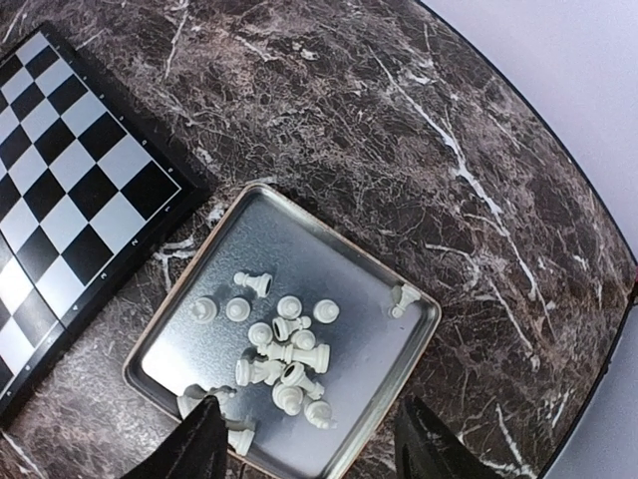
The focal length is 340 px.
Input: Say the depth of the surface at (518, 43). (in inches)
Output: The depth is 11 in.
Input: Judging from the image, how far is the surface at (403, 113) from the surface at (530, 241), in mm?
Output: Around 168 mm.
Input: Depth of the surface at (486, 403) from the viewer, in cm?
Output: About 24 cm from the camera.
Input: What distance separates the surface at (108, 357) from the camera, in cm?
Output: 20 cm or so.
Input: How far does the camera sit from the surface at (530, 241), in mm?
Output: Approximately 274 mm.
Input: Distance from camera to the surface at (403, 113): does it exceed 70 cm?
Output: no
